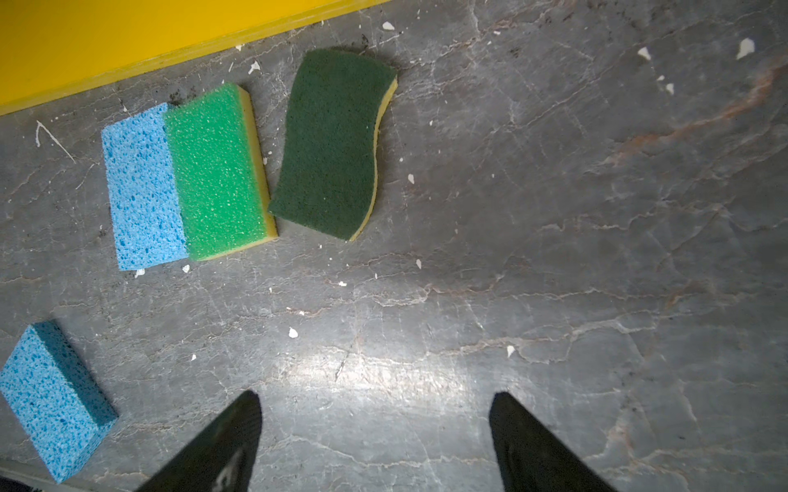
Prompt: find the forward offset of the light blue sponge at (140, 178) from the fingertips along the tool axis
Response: 174 mm

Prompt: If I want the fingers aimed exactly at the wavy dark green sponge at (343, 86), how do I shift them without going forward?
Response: left: 20 mm and up: 94 mm

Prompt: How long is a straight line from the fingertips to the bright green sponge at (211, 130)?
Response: 216 mm

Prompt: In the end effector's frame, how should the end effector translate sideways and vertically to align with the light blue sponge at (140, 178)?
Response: left: 197 mm and up: 31 mm

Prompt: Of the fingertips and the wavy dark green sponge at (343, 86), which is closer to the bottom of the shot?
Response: the fingertips

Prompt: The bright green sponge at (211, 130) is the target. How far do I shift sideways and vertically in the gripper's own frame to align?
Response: left: 123 mm and up: 67 mm

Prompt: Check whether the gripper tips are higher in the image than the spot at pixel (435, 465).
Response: yes

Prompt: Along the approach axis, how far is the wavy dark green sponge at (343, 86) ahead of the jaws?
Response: 146 mm

